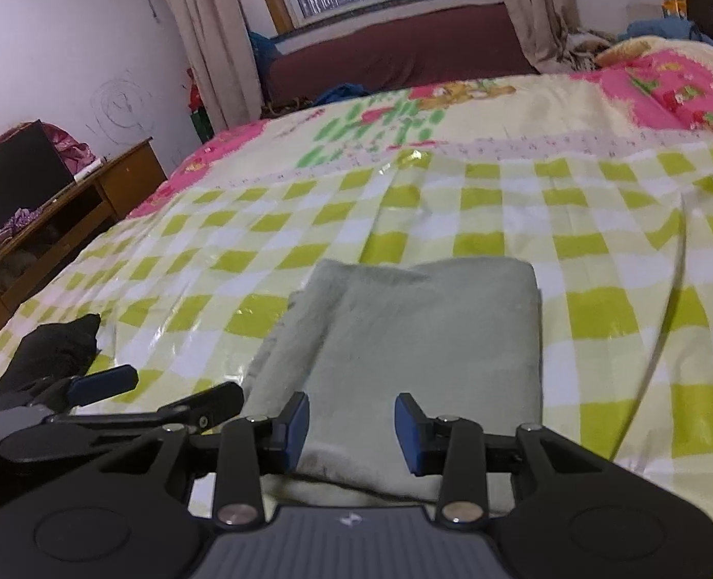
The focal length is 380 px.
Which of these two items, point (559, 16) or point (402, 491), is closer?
point (402, 491)

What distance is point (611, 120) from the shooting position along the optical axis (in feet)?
1.850

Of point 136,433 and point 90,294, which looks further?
point 90,294

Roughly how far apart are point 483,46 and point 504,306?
201.2 centimetres

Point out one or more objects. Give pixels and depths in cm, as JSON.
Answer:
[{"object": "grey-green pants", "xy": [406, 336], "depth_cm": 28.1}]

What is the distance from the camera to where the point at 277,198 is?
2.143 feet

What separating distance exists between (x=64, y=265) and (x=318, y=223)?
48.37 inches

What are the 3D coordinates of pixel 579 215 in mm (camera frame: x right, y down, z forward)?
(255, -88, 378)

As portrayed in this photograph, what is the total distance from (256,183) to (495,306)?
59.7 cm

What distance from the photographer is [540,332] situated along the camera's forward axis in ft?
0.876

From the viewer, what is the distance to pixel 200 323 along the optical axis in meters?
0.397

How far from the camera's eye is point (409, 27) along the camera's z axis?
1770mm

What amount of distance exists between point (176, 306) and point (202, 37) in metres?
2.436

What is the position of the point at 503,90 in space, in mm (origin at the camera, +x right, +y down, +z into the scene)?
(387, -529, 855)

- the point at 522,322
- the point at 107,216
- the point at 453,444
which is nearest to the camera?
the point at 453,444

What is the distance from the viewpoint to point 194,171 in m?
1.104

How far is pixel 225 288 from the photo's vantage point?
43.6 cm

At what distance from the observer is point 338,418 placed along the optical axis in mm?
234
